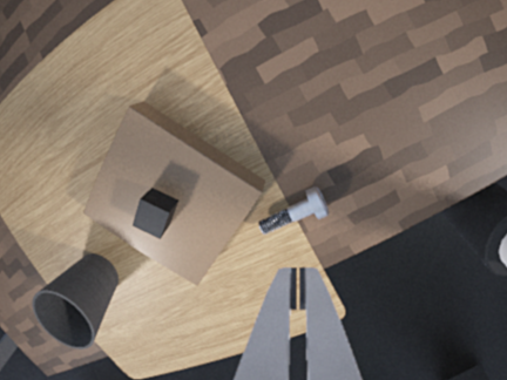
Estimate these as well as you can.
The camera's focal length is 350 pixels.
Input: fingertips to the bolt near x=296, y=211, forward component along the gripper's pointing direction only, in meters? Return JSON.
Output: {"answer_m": 0.205}
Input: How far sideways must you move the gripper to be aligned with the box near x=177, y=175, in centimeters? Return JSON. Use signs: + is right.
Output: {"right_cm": -10.7}
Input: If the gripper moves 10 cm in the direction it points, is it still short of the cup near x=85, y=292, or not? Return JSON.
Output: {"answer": true}
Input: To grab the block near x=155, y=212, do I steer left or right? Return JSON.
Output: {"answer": "left"}
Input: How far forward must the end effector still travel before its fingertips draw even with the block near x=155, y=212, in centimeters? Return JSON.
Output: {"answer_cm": 16.3}
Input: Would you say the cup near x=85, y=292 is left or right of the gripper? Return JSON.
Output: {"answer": "left"}
